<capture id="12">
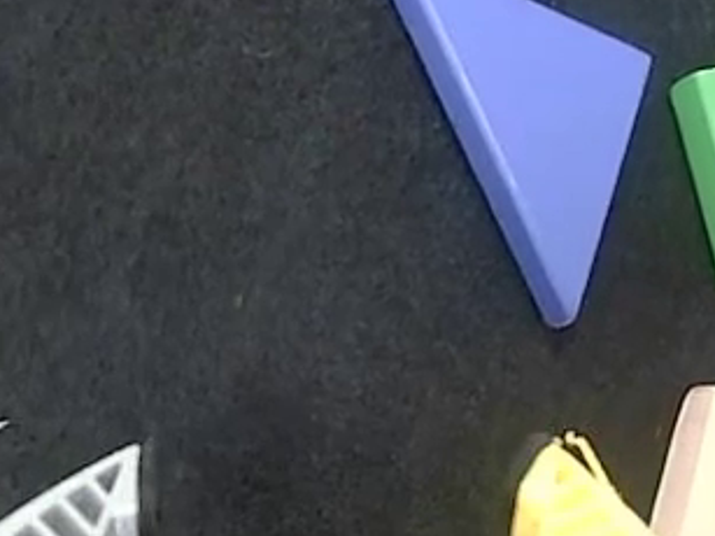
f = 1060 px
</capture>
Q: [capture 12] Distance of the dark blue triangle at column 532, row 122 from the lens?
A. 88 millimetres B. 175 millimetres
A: B. 175 millimetres
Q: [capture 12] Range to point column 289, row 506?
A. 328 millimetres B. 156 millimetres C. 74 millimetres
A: B. 156 millimetres
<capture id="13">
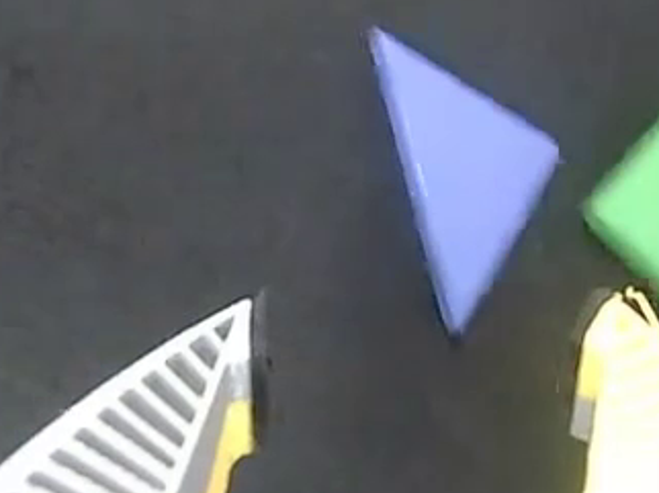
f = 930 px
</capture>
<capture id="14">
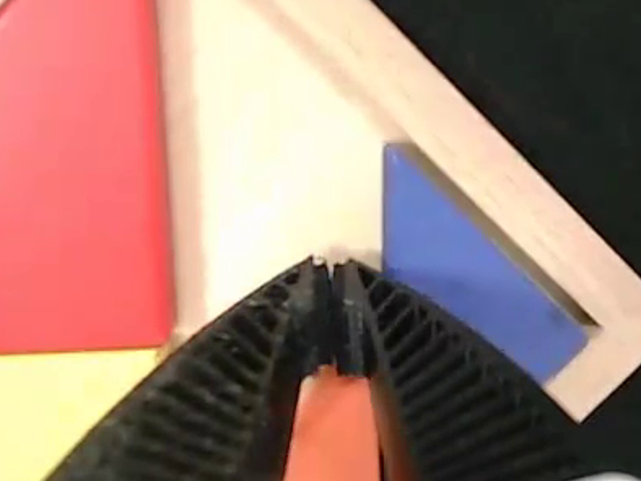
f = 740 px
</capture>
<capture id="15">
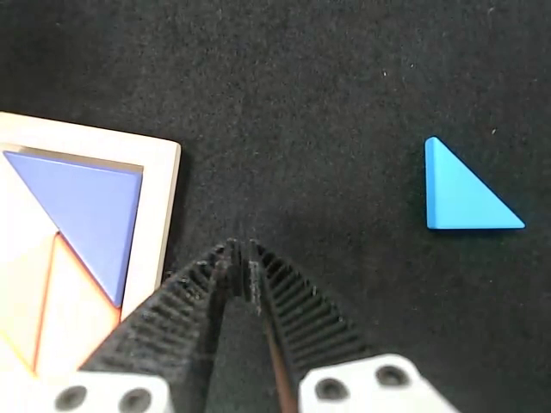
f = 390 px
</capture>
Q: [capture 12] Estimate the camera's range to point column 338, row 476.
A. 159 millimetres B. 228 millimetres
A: A. 159 millimetres
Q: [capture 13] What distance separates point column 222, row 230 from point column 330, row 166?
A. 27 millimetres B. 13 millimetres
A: A. 27 millimetres
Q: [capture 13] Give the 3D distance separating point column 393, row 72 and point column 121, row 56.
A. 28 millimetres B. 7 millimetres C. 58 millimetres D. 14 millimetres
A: C. 58 millimetres
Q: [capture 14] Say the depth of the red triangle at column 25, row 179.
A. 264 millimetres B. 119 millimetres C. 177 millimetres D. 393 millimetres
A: B. 119 millimetres
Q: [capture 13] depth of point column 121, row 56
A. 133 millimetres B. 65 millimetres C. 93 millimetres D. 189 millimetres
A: D. 189 millimetres
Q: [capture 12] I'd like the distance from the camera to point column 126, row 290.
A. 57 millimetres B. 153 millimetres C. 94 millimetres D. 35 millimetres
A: B. 153 millimetres
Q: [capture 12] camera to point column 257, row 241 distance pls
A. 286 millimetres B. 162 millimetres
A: B. 162 millimetres
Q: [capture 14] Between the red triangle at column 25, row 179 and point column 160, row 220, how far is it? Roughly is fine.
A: 21 millimetres.
